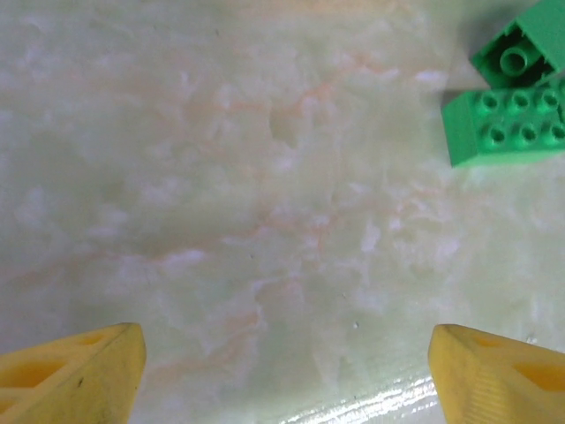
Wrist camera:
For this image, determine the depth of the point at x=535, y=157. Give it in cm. 17.0 cm
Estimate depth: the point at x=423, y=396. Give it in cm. 15.0 cm
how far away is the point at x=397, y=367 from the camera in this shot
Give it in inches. 5.9 in
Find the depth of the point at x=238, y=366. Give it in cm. 14.1 cm
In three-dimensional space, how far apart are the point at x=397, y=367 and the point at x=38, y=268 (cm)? 15.4 cm
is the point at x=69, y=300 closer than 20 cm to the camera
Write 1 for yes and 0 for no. 1
